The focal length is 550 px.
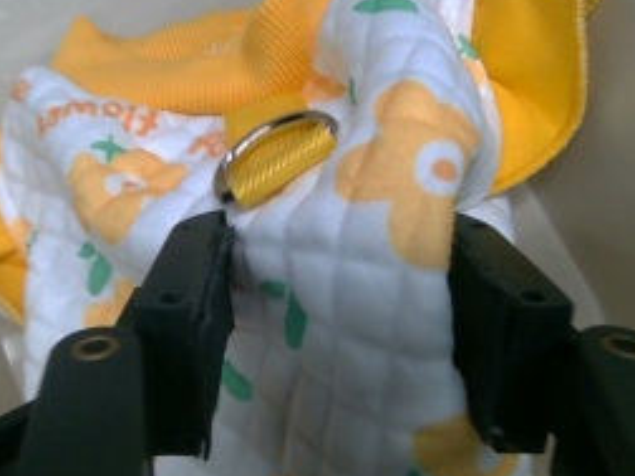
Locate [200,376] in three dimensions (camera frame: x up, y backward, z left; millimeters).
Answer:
(-19, -73, 16)

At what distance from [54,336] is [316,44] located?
99 millimetres

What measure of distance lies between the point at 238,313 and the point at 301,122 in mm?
34

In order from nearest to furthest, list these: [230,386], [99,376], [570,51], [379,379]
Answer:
1. [99,376]
2. [379,379]
3. [230,386]
4. [570,51]

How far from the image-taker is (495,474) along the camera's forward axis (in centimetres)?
7.7

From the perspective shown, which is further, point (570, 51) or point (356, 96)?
point (570, 51)

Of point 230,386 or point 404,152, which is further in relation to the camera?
point 230,386

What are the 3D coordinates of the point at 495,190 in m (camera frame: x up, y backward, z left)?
(0.012, -0.141, -0.044)

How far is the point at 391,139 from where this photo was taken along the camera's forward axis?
0.08 metres

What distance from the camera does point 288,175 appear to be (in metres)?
0.08

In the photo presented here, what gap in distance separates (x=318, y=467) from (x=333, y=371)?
0.01 meters

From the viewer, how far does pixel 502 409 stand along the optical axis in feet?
0.23

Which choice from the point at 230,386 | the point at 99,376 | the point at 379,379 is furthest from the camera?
the point at 230,386

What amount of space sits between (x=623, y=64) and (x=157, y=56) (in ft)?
0.39

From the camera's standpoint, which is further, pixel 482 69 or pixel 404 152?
pixel 482 69

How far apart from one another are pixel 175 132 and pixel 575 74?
97 millimetres

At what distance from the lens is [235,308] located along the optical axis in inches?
3.60

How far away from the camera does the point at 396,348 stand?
78 mm

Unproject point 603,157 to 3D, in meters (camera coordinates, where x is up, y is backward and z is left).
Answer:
(0.021, -0.145, -0.073)

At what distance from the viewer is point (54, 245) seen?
5.62 inches

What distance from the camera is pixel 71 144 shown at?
12.4 cm

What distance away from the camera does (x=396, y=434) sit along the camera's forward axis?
78mm

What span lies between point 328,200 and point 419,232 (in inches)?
0.65
